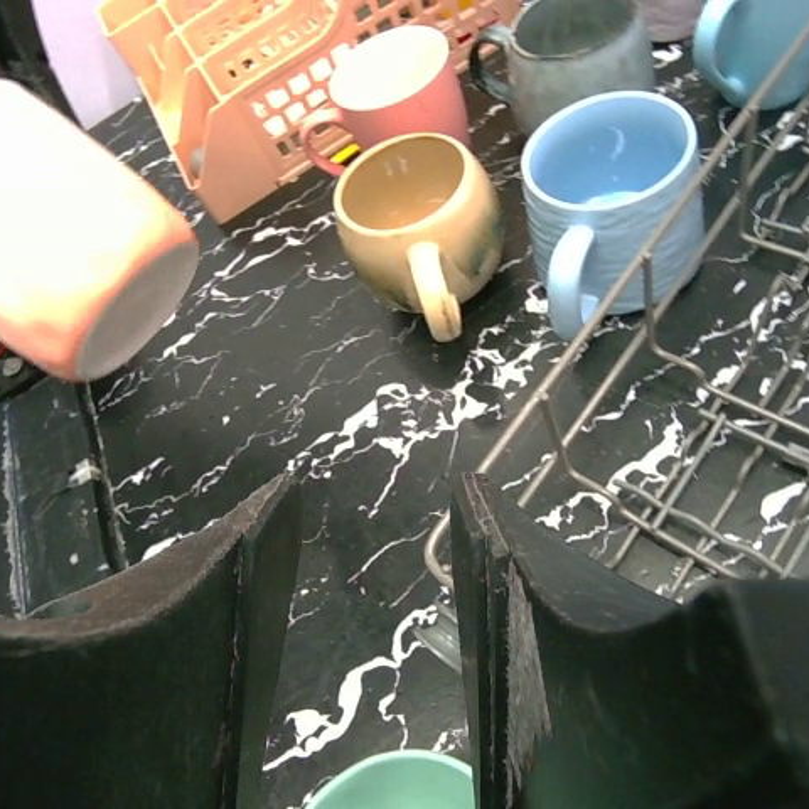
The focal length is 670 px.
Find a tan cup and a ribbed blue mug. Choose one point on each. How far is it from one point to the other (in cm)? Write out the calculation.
Tan cup: pixel (450, 209), depth: about 36.9 cm
Ribbed blue mug: pixel (607, 167), depth: about 39.7 cm
Gap across the image: about 10.2 cm
Depth gap = 39.7 - 36.9 = 2.8 cm
Straight-line distance = sqrt(gap across the image^2 + depth gap^2) = sqrt(10.2^2 + 2.8^2) = 10.6 cm
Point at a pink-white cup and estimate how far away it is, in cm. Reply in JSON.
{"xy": [395, 88], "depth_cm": 41.7}
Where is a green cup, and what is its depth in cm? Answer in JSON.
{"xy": [405, 779], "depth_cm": 26.6}
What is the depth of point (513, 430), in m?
0.277
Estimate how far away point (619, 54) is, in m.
0.402
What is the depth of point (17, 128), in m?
0.238
